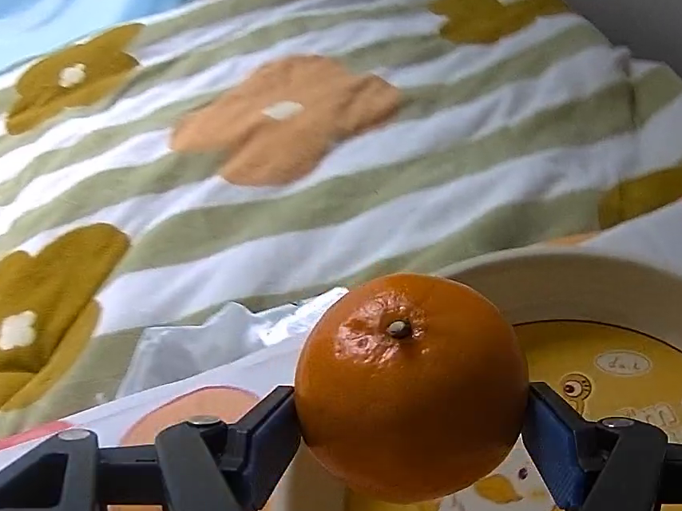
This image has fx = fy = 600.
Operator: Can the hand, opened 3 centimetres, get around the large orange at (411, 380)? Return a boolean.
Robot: False
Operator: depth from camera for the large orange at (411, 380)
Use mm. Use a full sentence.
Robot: The distance between the lens and the large orange at (411, 380) is 125 millimetres.
